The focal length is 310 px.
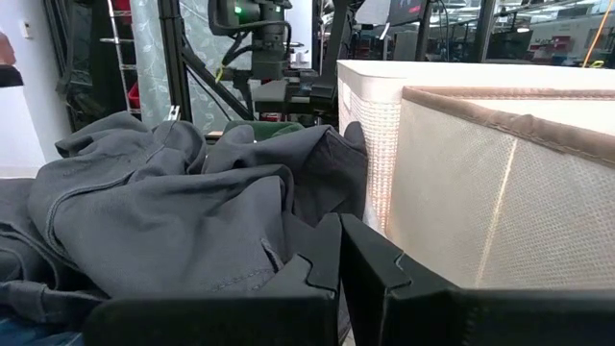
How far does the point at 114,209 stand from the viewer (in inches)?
8.16

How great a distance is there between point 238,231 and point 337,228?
0.138m

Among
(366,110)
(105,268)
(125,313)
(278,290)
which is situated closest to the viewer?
(125,313)

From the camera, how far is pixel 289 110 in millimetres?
1136

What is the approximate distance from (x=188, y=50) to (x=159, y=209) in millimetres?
539

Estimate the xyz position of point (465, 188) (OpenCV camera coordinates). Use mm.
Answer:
(96, 9, 188)

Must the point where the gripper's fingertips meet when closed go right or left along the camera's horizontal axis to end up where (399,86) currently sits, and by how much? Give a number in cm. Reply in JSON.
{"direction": "right", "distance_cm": 6.5}

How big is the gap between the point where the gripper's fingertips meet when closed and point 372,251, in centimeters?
3.5

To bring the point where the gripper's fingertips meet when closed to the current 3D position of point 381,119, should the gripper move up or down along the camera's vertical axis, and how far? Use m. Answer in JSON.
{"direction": "up", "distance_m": 0.067}

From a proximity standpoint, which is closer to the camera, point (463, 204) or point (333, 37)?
point (463, 204)

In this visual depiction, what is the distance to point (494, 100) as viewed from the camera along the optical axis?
0.844 feet

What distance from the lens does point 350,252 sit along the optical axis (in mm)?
84

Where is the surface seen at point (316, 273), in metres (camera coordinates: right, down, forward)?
(0.002, 0.020, 0.063)

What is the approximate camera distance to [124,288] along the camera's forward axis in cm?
18.7

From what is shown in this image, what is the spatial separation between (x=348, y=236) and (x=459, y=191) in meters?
0.137

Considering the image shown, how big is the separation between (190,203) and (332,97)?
1.734ft

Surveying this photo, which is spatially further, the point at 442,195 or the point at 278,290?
the point at 442,195

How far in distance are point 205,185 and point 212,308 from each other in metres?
0.211

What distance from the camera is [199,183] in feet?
0.761

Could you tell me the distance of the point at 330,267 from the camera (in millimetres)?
66

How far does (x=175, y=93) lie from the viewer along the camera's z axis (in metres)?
0.685

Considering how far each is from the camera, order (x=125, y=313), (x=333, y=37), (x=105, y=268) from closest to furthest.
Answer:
(x=125, y=313) → (x=105, y=268) → (x=333, y=37)

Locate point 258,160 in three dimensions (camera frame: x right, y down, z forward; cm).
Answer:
(-4.2, -1.2, 25.7)

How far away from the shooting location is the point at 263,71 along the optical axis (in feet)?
1.806

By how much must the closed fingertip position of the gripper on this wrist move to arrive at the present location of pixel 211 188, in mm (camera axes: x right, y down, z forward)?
(-84, -7, 128)

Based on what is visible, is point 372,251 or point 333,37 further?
point 333,37

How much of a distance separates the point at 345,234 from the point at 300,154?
174mm
